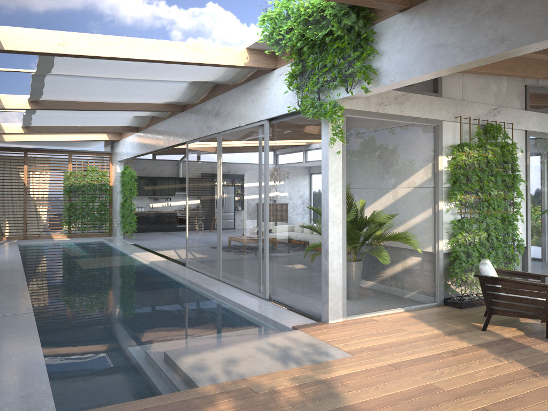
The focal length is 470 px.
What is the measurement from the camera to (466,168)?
6865 mm

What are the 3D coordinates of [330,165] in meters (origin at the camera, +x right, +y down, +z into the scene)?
(0.70, -0.49, 5.80)

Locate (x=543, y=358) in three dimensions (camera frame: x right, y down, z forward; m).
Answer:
(2.61, 1.49, 4.60)

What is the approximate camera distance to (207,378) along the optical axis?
410cm

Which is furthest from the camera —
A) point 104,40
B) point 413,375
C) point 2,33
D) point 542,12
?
point 104,40

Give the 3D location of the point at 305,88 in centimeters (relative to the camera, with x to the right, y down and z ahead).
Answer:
(40, -148, 600)

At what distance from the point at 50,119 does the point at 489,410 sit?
1163 centimetres

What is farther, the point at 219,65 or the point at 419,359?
the point at 219,65

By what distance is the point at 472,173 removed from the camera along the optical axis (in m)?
6.92

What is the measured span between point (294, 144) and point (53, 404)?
433 cm

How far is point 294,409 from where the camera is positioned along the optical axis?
3508 millimetres

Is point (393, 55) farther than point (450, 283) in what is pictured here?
No

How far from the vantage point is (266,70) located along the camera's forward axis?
718 centimetres

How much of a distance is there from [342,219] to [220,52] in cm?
280

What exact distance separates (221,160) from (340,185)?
3.38 metres

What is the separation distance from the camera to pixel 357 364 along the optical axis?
14.5 ft

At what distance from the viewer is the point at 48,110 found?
10.2 m

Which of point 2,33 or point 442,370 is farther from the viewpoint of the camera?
point 2,33

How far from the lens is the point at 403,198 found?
6.48m

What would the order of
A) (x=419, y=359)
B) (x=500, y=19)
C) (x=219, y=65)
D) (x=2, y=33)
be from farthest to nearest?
(x=219, y=65) > (x=2, y=33) > (x=419, y=359) > (x=500, y=19)

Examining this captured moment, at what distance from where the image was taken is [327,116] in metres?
5.67

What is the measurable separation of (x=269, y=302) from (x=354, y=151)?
102 inches

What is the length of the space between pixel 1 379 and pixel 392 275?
4.60 metres
